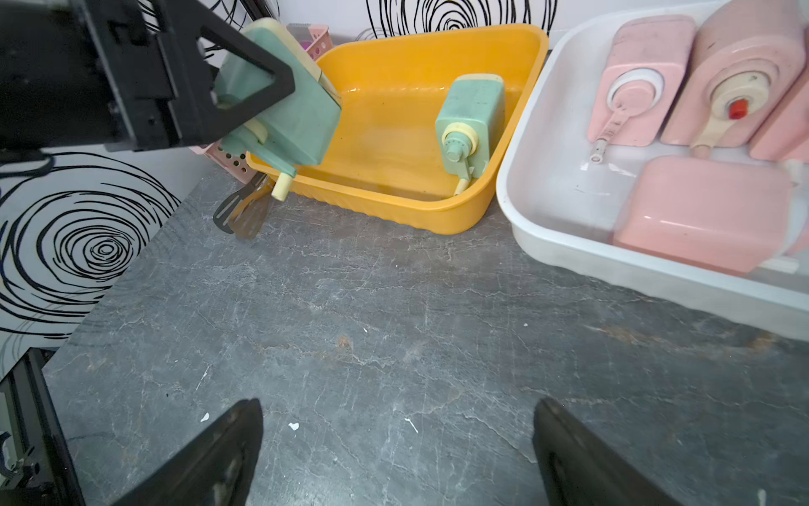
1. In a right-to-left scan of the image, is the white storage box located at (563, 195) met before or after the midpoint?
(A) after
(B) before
B
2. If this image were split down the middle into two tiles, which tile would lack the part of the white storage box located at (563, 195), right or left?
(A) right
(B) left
B
